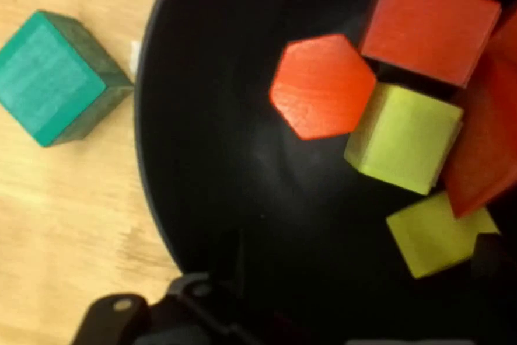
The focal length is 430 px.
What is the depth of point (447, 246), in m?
0.172
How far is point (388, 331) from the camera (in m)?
0.162
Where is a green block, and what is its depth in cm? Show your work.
Pixel: (46, 82)
Edge pixels: (14, 118), (96, 40)
Apparent size = sqrt((96 - 14)^2 + (118 - 40)^2) = 113 px
Physical size ≈ 4.7 cm
Distance from the camera = focal length * physical size / apparent size = 430 * 4.7 / 113 = 17.9 cm
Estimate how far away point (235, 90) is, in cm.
16.2
